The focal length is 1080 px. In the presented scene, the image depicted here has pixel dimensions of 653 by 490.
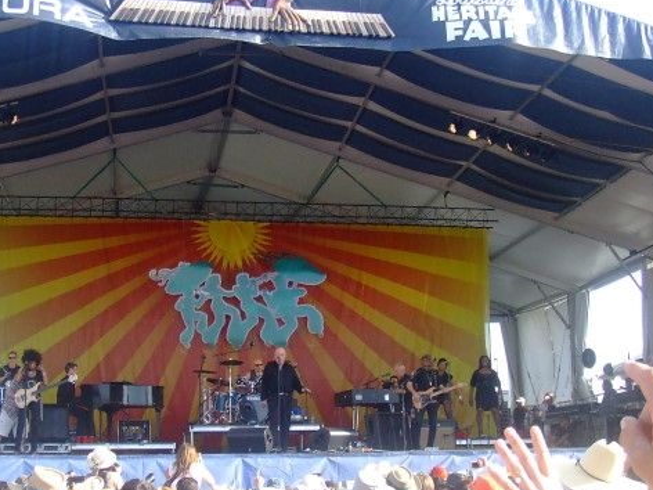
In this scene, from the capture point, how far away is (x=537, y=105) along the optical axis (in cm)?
1269

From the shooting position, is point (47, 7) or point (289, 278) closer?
point (47, 7)

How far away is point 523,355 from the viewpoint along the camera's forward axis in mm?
21283

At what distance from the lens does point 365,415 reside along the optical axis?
15886mm

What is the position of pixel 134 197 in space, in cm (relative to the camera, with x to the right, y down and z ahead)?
(-300, -75, 1678)

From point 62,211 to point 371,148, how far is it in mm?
4939

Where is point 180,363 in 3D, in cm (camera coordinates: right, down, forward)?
(-221, 179, 1624)

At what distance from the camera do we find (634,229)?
15.8 meters

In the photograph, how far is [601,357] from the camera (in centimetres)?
1799

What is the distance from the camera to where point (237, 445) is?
13.5m

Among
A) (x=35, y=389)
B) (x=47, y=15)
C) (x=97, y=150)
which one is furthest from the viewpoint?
(x=97, y=150)

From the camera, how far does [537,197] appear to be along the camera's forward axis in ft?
50.8

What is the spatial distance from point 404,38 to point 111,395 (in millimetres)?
6344

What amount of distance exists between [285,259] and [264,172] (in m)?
1.44

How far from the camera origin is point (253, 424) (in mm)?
13814

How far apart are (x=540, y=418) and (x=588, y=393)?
167 cm

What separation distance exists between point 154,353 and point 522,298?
793 cm

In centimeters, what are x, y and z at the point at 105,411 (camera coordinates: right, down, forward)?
(-302, 228, 1458)

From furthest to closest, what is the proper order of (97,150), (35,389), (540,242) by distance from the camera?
(540,242) > (97,150) > (35,389)

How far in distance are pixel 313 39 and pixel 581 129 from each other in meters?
4.08

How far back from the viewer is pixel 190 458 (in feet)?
20.8

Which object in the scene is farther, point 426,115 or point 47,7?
point 426,115

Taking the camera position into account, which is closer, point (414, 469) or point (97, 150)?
point (414, 469)
